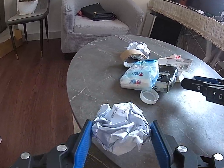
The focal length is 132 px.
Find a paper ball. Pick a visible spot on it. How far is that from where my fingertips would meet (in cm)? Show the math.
Where the fingertips would meet: pixel (121, 123), depth ≈ 13.1 cm
Paper ball: pixel (120, 128), depth ≈ 10.3 cm
Forward = object depth − fingertip depth = 10.3 − 13.1 = -2.8 cm
Right of the fingertips ≈ 0.0 cm
Down from the fingertips ≈ -0.3 cm
Total distance = √(forward² + right² + down²) = √((-2.8)² + 0.0² + (-0.3)²) = 2.8 cm
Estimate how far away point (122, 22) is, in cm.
114.3
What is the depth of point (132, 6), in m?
1.013
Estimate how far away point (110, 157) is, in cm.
13.5
